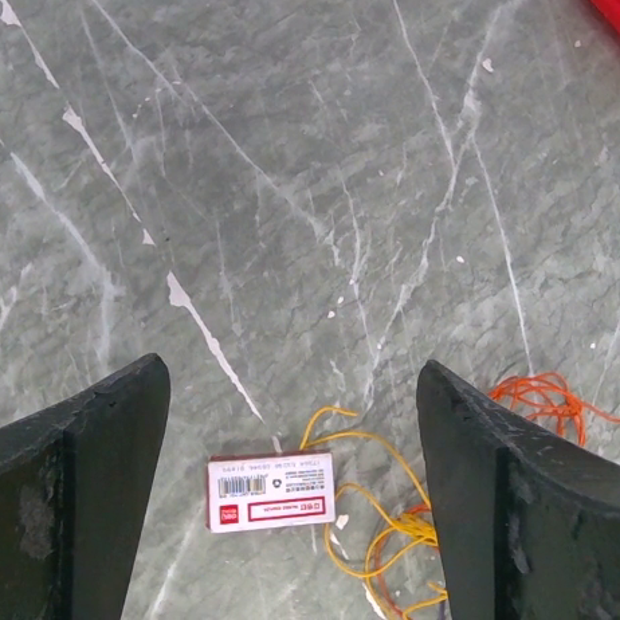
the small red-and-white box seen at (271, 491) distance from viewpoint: 31.7 centimeters
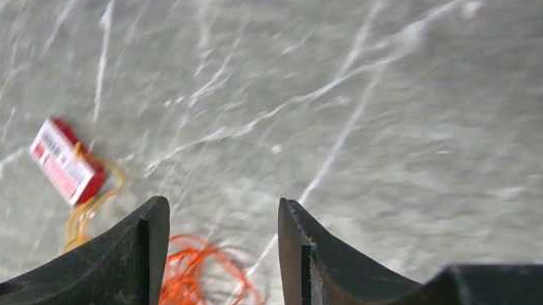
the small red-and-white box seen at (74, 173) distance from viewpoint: 36.0 centimeters
